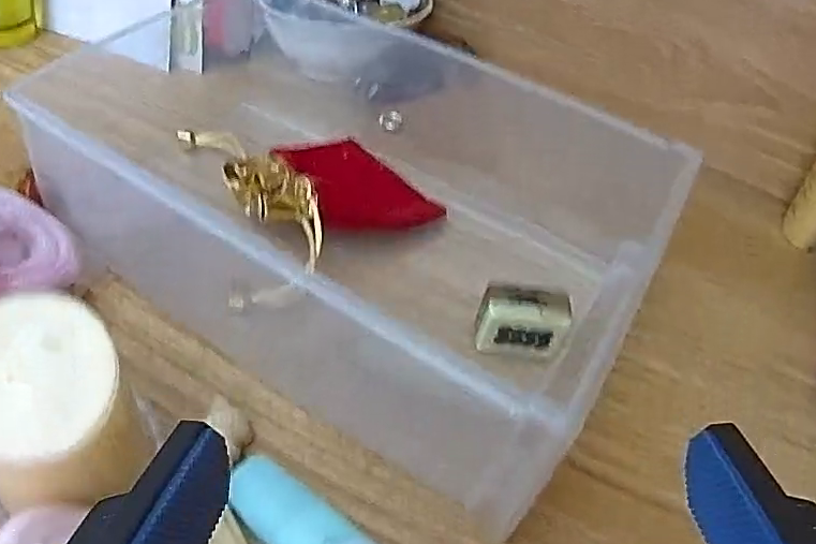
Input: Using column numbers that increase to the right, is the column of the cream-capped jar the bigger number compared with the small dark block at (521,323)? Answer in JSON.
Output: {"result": "no"}
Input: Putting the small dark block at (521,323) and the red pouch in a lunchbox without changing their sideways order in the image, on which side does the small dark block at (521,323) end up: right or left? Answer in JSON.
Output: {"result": "right"}
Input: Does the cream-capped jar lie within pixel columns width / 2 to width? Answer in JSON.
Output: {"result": "no"}
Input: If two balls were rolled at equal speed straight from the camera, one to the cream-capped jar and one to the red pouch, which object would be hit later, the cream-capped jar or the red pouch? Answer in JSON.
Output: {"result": "the red pouch"}
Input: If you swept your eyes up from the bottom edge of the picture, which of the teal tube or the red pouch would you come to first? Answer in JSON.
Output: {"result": "the teal tube"}
